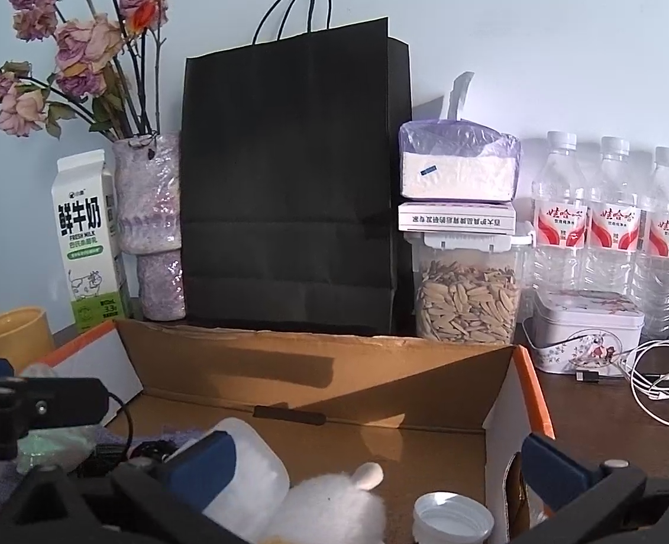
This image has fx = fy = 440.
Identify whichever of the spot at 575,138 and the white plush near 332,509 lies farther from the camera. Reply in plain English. Of the two, the spot at 575,138 and the white plush near 332,509, the farther is the spot at 575,138.
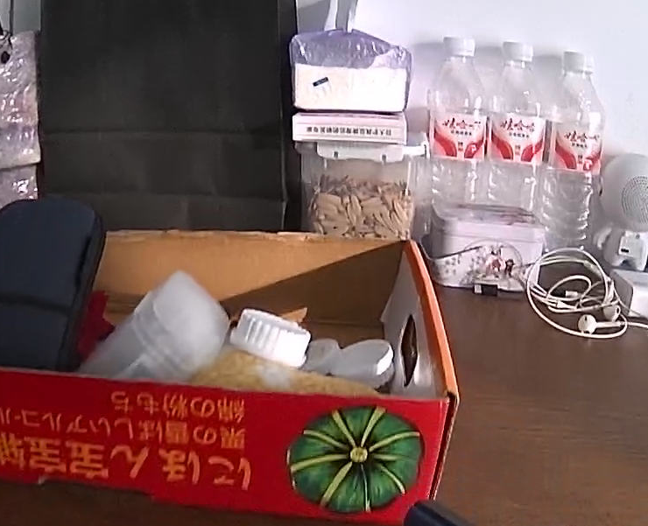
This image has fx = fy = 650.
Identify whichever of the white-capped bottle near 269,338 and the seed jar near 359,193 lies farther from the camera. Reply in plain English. Of the two, the white-capped bottle near 269,338 and the seed jar near 359,193, the farther is the seed jar.
